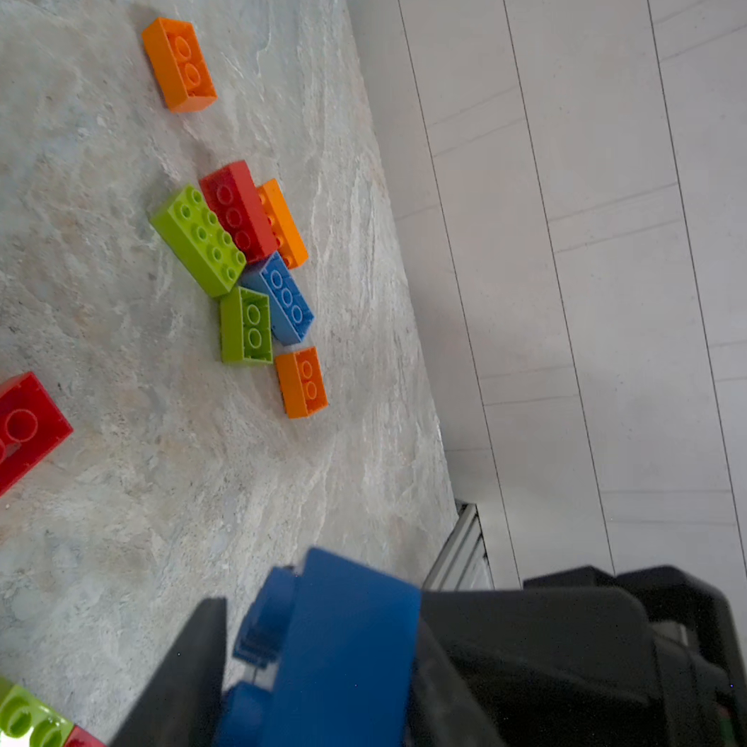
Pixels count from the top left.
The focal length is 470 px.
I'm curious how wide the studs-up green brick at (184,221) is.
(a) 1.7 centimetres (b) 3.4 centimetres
(b)
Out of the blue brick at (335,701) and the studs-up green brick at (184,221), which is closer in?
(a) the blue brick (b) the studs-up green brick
(a)
